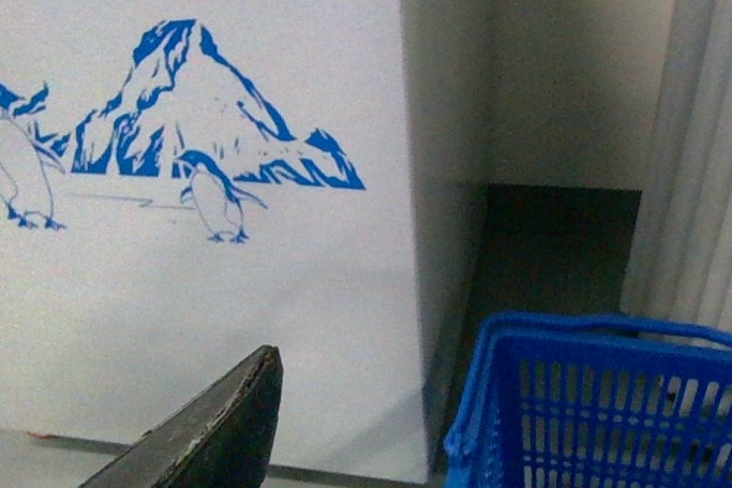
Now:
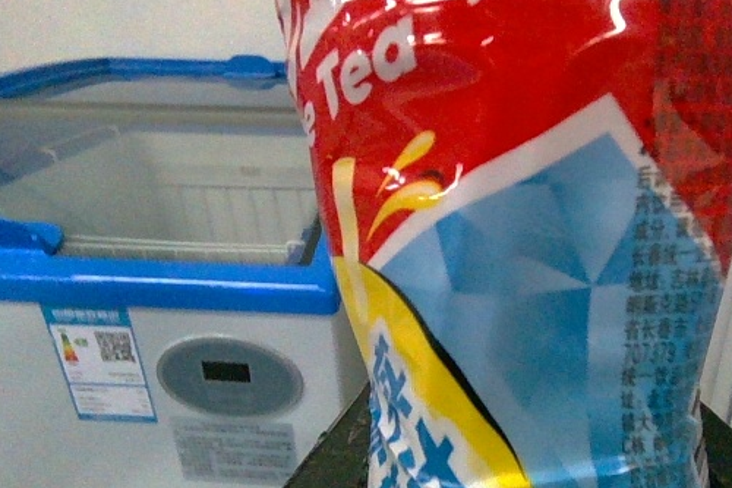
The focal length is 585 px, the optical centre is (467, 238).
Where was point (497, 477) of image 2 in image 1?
out of view
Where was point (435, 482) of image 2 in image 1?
out of view
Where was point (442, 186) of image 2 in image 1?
out of view
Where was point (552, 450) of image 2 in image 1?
out of view
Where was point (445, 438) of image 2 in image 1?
out of view
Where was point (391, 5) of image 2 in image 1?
out of view
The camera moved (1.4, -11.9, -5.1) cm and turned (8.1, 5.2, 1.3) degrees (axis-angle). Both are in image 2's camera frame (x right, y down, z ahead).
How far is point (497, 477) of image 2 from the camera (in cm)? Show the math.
Match in image 1: out of view, so can't triangulate
Estimated depth ≈ 6.0 cm
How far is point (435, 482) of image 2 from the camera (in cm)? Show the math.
Match in image 1: out of view, so can't triangulate
Estimated depth ≈ 6.1 cm
